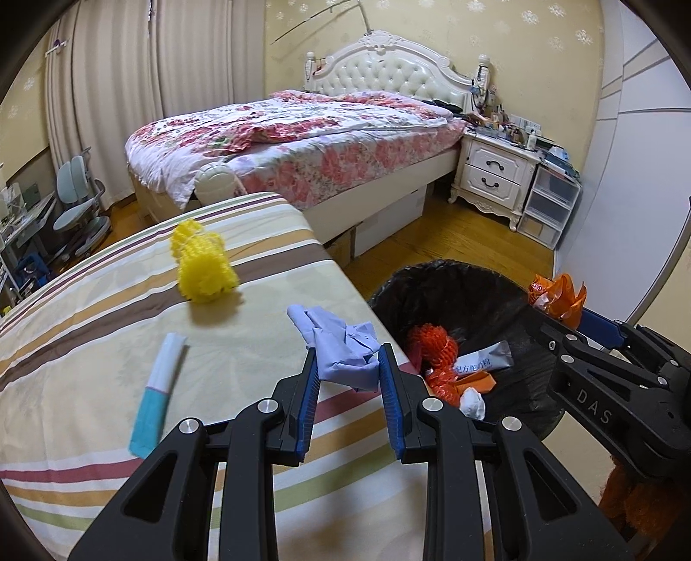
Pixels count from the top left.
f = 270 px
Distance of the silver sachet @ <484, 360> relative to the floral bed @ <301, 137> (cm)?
71.6 cm
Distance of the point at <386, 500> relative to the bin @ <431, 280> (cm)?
29.8 cm
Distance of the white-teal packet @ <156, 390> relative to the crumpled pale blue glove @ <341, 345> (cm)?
13.1 cm
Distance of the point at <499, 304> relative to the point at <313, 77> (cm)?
295.9 cm
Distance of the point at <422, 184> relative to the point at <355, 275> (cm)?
65.5 cm
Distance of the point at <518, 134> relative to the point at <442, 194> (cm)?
78.7 cm
